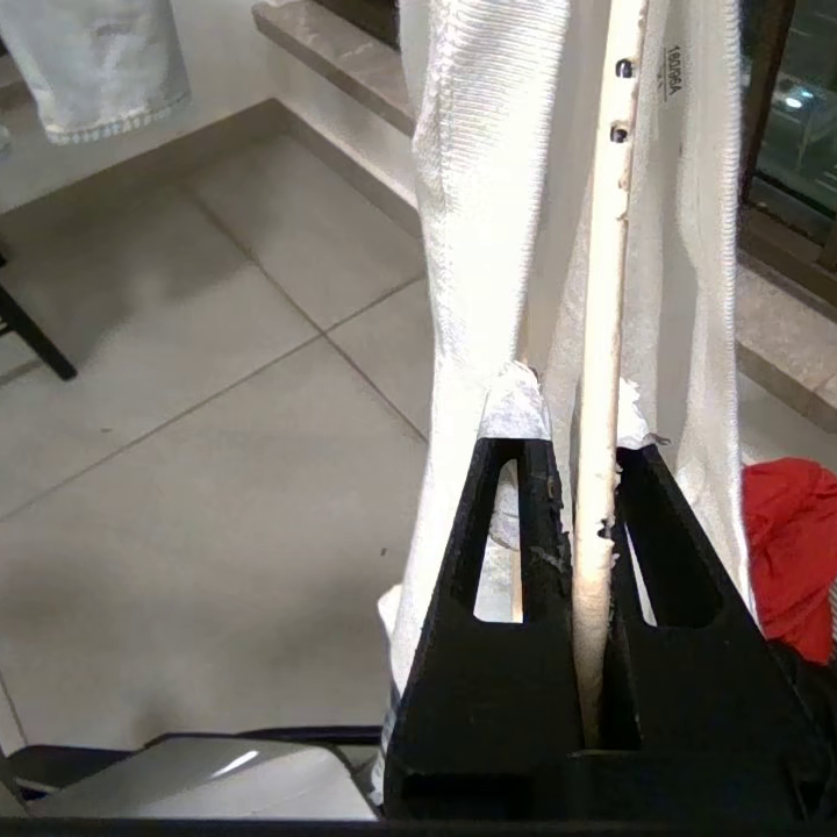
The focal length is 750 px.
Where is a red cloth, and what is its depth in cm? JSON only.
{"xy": [799, 509], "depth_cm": 56.0}
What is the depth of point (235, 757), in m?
0.61
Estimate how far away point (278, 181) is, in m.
1.50
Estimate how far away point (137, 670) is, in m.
0.98
